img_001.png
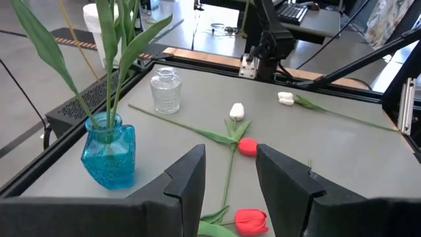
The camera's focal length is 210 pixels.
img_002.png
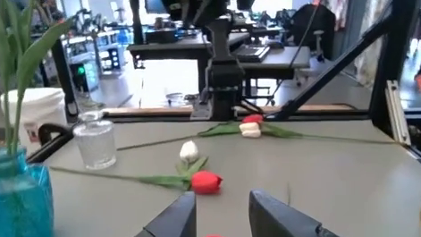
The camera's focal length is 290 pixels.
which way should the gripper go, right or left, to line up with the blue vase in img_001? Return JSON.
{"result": "left"}
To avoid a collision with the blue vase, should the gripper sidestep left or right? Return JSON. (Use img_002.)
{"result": "right"}
